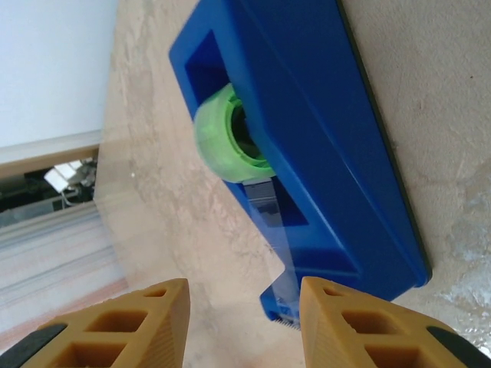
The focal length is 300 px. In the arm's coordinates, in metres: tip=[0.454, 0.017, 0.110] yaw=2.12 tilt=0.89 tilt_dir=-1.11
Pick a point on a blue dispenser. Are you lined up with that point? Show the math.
Blue dispenser: at (322, 138)
Where the gripper would land if lowered vertically: (339, 237)
Offset right in the image ≈ -0.015 m
Offset up in the image ≈ 0.036 m
Image right, in the arm's axes = (cos(yaw), sin(yaw)) = (cos(2.12), sin(2.12)) = (-0.522, 0.853)
Image up, in the arm's axes = (-sin(yaw), cos(yaw)) = (-0.853, -0.522)
Move = offset right × image right + offset up × image up = -0.015 × (-0.522, 0.853) + 0.036 × (-0.853, -0.522) = (-0.023, -0.032) m
Target = tip + move = (0.454, 0.017) + (-0.023, -0.032) = (0.431, -0.015) m
Distance to move = √((-0.023)² + (-0.032)²) = 0.039 m
Lined up (within 0.02 m)? 0.039 ≥ 0.02, so no
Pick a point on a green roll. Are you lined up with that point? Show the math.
Green roll: at (225, 133)
Where the gripper would land if lowered vertically: (339, 237)
Offset right in the image ≈ -0.034 m
Offset up in the image ≈ 0.040 m
Image right, in the arm's axes = (cos(yaw), sin(yaw)) = (cos(2.12), sin(2.12)) = (-0.522, 0.853)
Image up, in the arm's axes = (-sin(yaw), cos(yaw)) = (-0.853, -0.522)
Move = offset right × image right + offset up × image up = -0.034 × (-0.522, 0.853) + 0.040 × (-0.853, -0.522) = (-0.016, -0.050) m
Target = tip + move = (0.454, 0.017) + (-0.016, -0.050) = (0.438, -0.033) m
Distance to move = √((-0.016)² + (-0.050)²) = 0.052 m
Lined up (within 0.02 m)? 0.052 ≥ 0.02, so no
